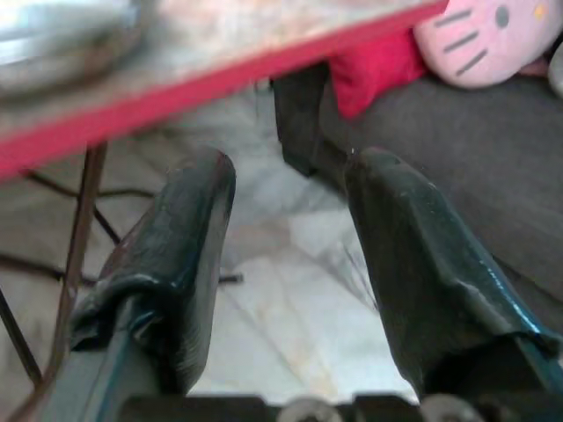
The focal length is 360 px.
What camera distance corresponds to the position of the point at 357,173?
91 millimetres

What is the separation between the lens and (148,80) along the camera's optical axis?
0.18m

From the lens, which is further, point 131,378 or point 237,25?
point 237,25

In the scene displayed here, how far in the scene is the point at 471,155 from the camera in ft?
2.00

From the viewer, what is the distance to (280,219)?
41.48 inches

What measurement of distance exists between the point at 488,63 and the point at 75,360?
72.6 cm

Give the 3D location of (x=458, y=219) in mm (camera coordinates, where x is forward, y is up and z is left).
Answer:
(64, -2, -33)

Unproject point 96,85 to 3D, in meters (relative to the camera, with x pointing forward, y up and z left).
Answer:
(0.169, 0.058, 0.090)

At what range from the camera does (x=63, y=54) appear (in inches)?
6.18

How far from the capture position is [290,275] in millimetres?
935

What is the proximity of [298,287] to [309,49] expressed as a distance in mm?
754

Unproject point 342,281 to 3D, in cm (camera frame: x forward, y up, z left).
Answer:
(94.1, -20.4, -16.3)

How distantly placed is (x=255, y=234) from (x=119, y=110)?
0.84 m

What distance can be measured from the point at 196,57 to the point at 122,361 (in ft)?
0.57

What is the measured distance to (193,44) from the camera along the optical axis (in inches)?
7.76

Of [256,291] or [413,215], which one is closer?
[413,215]

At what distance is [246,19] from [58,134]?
0.13 meters

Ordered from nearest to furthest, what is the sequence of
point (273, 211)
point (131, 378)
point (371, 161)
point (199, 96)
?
point (131, 378) → point (371, 161) → point (199, 96) → point (273, 211)

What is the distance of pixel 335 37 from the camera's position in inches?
9.57

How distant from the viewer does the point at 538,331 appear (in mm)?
62

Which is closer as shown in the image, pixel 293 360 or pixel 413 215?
pixel 413 215

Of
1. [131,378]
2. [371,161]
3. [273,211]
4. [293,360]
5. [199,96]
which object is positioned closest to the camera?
[131,378]

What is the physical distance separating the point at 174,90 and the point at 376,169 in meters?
0.15
